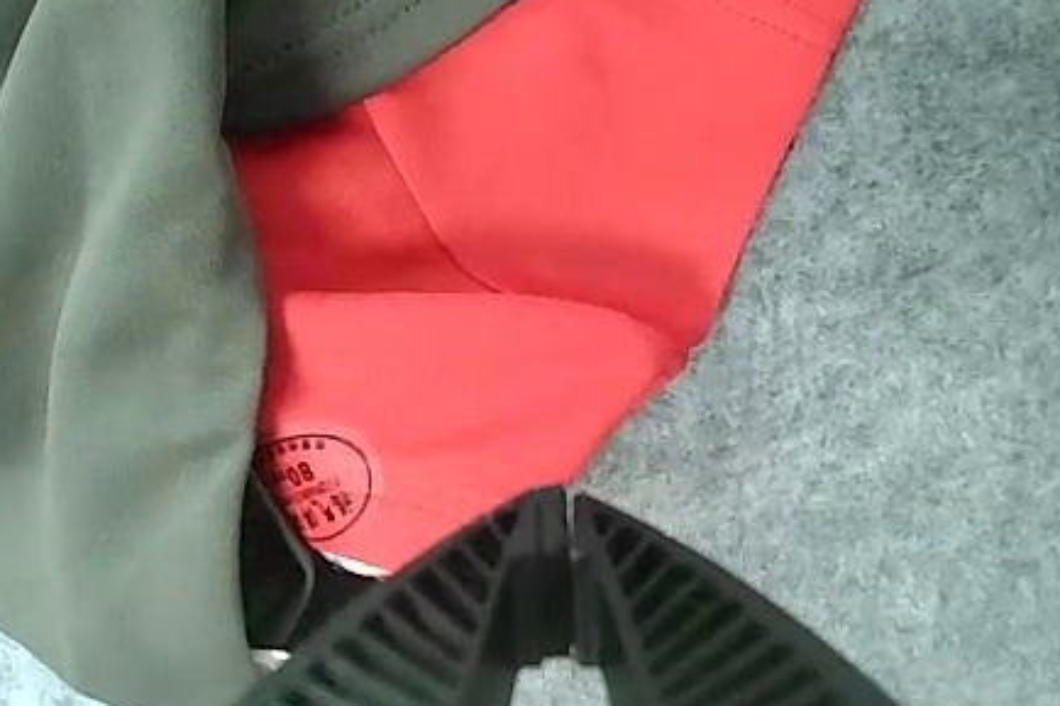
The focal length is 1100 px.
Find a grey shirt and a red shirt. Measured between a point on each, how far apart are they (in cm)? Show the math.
Grey shirt: pixel (79, 108), depth ≈ 20.1 cm
Red shirt: pixel (567, 208), depth ≈ 23.8 cm
Difference across the image ≈ 8.8 cm
Depth difference = 23.8 - 20.1 = 3.7 cm
Distance = √(difference across the image² + depth difference²) = √(8.8² + 3.7²) = 9.5 cm
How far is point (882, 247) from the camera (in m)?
0.24
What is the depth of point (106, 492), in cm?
20.5
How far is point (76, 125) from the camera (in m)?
0.20
